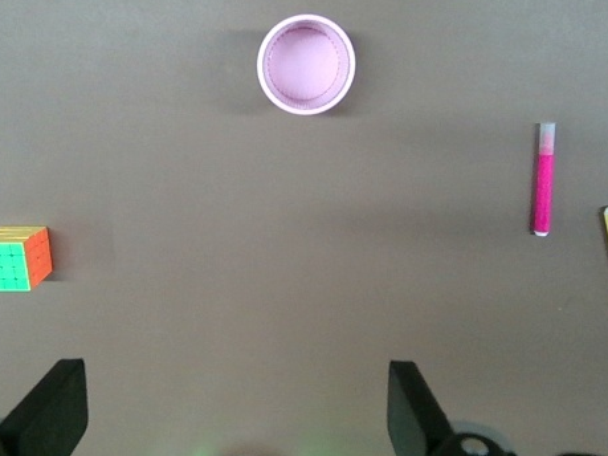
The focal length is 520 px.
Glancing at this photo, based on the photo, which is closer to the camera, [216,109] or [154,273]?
[216,109]

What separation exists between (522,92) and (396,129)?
141 mm

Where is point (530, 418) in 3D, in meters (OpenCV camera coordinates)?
(0.296, 0.249, 0.706)

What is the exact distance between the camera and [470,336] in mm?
665

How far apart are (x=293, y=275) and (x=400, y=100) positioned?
0.24 m

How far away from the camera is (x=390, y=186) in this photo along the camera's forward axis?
0.60 m

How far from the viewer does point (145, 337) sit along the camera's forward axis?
2.147ft

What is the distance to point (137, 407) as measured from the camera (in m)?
0.69

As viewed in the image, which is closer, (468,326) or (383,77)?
(383,77)

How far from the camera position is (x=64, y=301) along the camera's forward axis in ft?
2.08

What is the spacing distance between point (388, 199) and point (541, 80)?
0.682ft

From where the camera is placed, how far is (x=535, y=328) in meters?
0.66

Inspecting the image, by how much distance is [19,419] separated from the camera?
0.379 ft

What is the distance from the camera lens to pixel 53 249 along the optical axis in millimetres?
613

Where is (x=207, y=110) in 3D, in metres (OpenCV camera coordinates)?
(-0.109, -0.132, 0.564)

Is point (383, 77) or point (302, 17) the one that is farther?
point (383, 77)

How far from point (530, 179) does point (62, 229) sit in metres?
0.55
